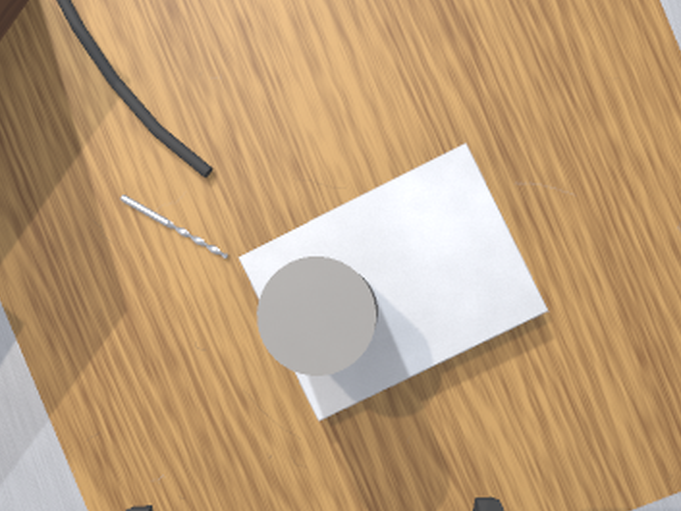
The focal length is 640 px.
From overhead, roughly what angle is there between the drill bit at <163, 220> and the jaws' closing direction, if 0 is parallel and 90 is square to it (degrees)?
30
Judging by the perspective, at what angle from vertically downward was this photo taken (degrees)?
5
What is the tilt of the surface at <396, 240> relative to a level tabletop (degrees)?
0
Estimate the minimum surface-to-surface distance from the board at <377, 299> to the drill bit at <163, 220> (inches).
0.3
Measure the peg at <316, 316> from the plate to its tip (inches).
2.4
